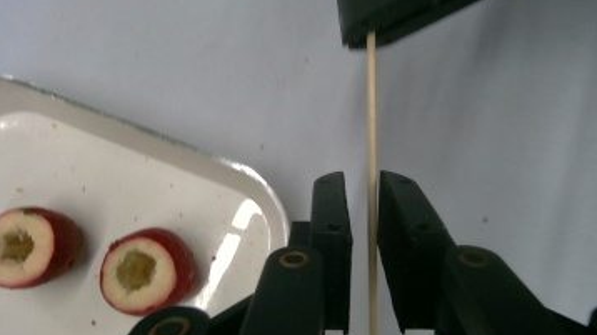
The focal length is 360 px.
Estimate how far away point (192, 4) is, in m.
0.163
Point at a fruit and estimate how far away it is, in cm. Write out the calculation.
Position in the image: (27, 247)
Endpoints: (29, 207), (29, 285)
Apparent span = 285 - 207 = 78 px
Physical span ≈ 2.7 cm
Distance from the camera = focal length × physical span / apparent span = 360 × 2.7 / 78 = 12.5 cm
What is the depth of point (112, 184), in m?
0.146
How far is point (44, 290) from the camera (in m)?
0.138
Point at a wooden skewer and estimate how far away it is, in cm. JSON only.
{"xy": [371, 35], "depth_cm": 10.5}
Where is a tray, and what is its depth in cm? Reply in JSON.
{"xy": [62, 159], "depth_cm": 14.7}
